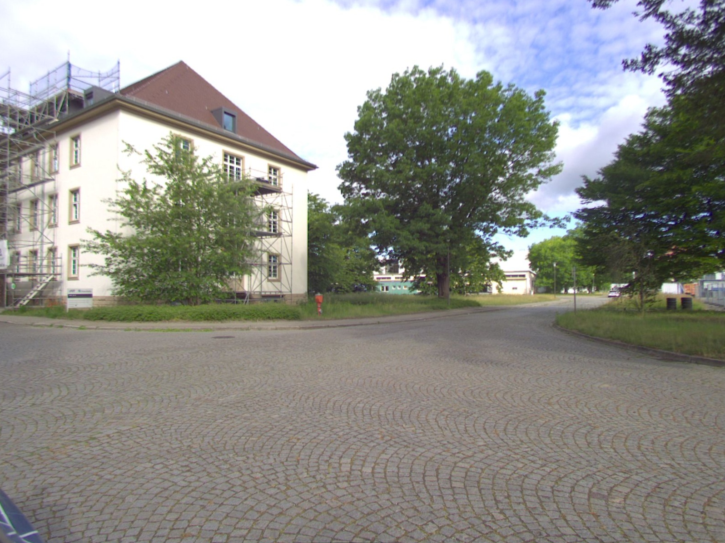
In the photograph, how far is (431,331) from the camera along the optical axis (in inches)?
640

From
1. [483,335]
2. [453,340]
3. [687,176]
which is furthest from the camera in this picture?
[687,176]

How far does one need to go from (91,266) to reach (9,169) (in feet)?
45.8

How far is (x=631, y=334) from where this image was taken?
13787mm

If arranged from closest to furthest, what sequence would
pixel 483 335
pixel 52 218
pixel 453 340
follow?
pixel 453 340
pixel 483 335
pixel 52 218

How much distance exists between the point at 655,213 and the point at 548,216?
37.0 feet

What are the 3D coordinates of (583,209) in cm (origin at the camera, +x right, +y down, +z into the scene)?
(1331, -365, 2773)

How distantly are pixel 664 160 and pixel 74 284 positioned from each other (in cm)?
3437

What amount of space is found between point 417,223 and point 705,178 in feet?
50.6

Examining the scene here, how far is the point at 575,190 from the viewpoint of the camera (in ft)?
88.7

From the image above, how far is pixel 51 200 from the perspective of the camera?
100 feet

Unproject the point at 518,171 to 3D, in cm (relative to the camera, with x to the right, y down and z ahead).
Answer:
(1130, -706, 3312)

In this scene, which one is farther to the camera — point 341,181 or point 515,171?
point 341,181

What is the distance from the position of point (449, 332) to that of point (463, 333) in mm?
496

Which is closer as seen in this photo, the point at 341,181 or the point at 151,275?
the point at 151,275

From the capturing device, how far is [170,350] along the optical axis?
10628 mm

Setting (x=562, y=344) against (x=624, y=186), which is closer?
(x=562, y=344)

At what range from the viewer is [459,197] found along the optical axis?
34842 mm

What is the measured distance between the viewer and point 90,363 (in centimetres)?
872

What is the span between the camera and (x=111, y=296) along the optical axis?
23.0 metres

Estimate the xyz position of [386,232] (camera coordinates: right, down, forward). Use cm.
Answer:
(154, -245, 2914)

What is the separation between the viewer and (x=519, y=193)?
3377 centimetres

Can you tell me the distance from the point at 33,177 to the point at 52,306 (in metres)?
10.4
